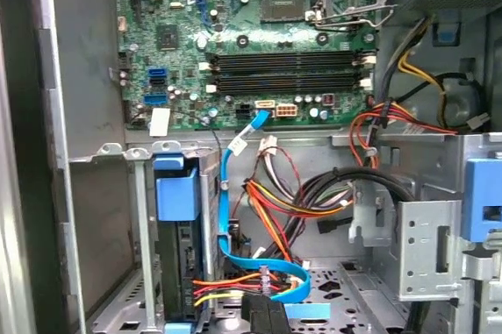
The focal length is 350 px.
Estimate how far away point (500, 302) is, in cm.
20.4
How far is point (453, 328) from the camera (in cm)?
21.0
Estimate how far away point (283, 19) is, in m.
0.32
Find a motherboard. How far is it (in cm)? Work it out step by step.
Position in the image: (222, 44)
Edge pixels: (119, 49), (375, 49)
Span in the image = 375 - 119 = 256 px
Actual span ≈ 24.3 cm
Depth = focal length * actual span / span in the image = 350 * 24.3 / 256 = 33.2 cm
